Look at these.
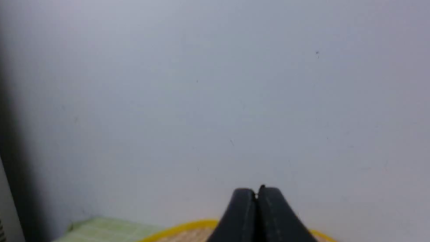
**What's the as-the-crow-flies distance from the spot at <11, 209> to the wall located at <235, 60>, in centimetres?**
92.9

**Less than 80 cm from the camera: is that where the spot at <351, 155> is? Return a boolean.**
True

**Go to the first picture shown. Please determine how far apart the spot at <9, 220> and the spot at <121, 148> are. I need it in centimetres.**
51.6

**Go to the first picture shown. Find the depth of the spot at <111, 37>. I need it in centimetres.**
91.0

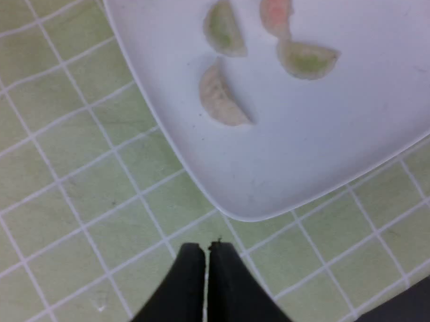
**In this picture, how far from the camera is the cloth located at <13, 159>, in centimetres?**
31.6

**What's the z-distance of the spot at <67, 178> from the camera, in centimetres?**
31.7

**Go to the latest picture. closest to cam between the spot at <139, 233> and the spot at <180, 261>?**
spot at <180, 261>

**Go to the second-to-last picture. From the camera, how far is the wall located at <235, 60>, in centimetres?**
74.2

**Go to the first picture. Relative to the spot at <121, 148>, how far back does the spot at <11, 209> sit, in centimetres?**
25.7

